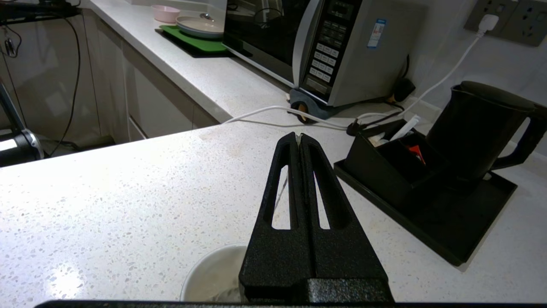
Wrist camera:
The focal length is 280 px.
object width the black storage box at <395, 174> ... 158 millimeters
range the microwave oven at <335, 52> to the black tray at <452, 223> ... 416 millimeters
